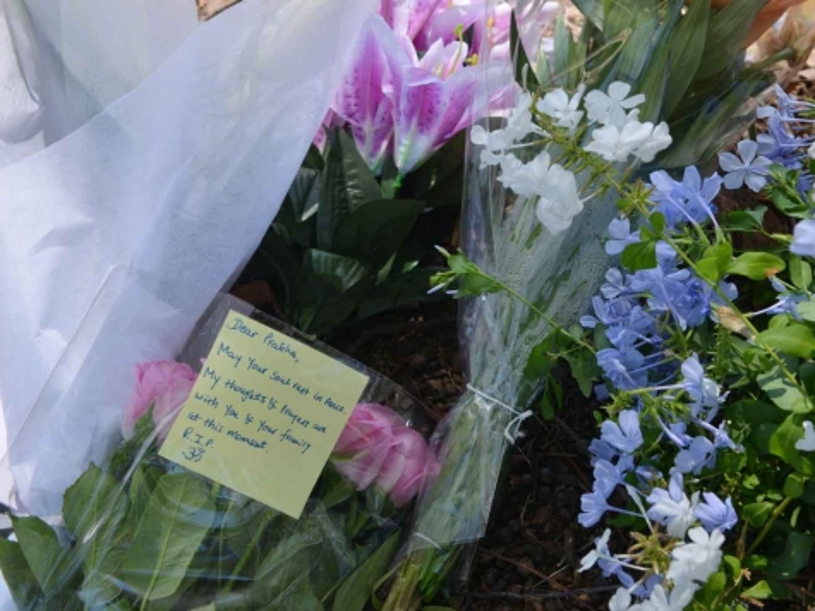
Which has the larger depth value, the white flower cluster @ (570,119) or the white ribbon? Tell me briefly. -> Looks like the white ribbon.
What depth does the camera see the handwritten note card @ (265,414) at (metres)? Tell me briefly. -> Around 0.789 meters.
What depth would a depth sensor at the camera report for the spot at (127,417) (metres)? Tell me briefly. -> Estimated at 0.811 meters.
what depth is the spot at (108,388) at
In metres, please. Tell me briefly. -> Looks like 0.831 meters.
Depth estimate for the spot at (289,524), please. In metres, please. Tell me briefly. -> It's roughly 0.795 meters from the lens.
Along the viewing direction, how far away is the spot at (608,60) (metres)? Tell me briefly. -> Estimated at 0.794 meters.
